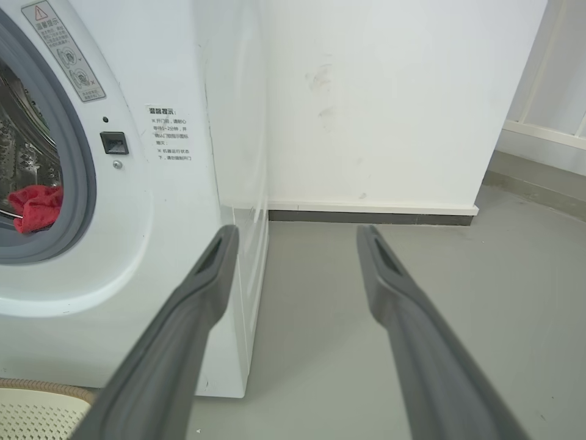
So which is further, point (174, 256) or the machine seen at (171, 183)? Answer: point (174, 256)
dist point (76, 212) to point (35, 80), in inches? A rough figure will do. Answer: roughly 6 in
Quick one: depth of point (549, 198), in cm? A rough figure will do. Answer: roughly 114 cm
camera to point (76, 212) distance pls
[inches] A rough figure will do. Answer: roughly 13 in
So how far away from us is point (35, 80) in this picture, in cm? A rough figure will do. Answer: roughly 26 cm
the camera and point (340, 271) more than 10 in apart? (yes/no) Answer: yes
